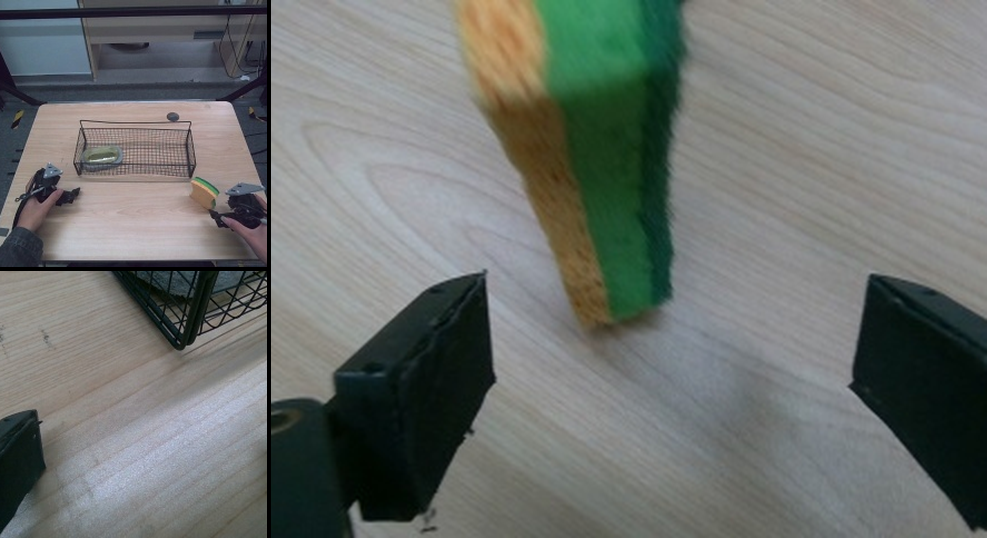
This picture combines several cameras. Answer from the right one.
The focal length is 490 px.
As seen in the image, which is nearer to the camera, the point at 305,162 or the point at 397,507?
the point at 397,507

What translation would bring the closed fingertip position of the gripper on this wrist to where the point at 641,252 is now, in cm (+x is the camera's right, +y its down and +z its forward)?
(-0.7, -1.0, -2.1)

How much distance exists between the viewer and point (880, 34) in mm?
177

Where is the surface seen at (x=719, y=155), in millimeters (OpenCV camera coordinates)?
(30, -37, 158)

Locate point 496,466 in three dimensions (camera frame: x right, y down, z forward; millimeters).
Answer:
(-34, 51, 125)

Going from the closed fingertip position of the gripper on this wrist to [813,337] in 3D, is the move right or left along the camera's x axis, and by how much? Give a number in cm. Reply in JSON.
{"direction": "right", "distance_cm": 4.3}

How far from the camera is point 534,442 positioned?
0.127m

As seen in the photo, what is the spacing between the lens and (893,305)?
0.269 ft

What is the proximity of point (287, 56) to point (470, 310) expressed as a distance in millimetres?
150

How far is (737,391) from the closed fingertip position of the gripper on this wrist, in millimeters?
39

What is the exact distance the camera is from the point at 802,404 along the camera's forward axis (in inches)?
5.19

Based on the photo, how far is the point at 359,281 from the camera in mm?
142

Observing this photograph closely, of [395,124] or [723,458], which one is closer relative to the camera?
[723,458]

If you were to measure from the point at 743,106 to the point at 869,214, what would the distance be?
54 mm

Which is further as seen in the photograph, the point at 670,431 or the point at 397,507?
the point at 670,431

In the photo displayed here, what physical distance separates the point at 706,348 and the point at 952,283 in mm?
78

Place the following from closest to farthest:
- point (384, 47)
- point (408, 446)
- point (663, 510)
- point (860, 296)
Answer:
point (408, 446), point (663, 510), point (860, 296), point (384, 47)

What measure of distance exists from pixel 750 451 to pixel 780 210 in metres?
0.073

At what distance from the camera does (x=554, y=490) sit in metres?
0.124

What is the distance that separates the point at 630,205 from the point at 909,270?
0.361 ft

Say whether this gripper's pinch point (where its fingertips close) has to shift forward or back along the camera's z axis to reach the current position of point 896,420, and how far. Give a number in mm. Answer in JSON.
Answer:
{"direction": "back", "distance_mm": 29}

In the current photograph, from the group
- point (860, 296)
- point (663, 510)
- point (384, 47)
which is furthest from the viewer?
point (384, 47)

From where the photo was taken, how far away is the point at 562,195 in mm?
72

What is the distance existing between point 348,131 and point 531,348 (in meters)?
0.097

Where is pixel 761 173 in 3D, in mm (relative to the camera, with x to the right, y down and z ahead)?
(43, -31, 156)

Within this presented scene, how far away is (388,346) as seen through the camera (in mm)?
67

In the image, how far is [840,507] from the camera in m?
0.123
